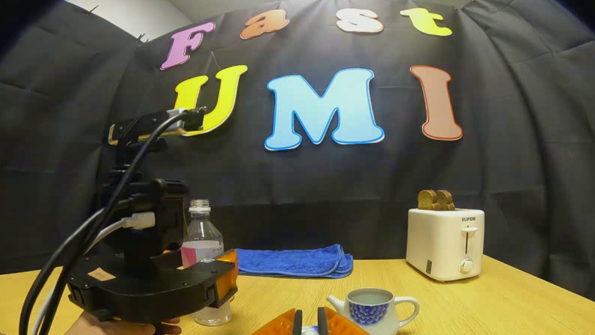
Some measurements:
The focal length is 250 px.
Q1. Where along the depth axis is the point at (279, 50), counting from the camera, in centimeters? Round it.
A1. 82 cm

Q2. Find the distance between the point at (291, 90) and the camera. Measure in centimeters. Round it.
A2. 76 cm

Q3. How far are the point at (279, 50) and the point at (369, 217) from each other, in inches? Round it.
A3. 30 in

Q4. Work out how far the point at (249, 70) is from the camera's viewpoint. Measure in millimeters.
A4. 817 mm

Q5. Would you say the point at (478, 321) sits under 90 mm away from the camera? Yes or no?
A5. No

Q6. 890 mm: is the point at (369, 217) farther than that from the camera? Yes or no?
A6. No

